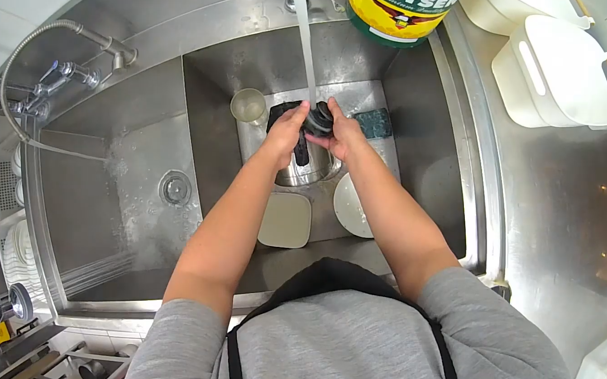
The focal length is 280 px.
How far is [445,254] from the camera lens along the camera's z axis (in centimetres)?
29.7

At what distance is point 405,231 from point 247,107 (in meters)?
0.60

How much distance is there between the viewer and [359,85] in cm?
80.6

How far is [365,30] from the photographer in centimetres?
41.9

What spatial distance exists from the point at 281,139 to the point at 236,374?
31.7 cm

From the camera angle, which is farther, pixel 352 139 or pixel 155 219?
pixel 155 219

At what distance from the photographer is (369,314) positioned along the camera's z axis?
0.21m

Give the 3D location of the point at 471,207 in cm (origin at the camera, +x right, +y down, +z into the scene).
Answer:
(30.3, 2.4, 43.5)

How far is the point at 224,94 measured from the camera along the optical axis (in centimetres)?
67.9

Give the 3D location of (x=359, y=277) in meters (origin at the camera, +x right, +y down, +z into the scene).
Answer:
(0.056, 0.086, 0.262)

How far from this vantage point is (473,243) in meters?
0.43

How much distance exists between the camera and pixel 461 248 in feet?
1.49

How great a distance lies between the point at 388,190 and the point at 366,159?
0.220ft

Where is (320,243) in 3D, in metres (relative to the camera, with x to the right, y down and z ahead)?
(0.050, 0.152, 0.782)

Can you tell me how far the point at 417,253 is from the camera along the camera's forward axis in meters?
0.30

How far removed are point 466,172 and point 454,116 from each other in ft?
0.33

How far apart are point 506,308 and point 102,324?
0.71m

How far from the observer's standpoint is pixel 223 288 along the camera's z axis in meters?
0.28

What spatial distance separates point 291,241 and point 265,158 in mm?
417
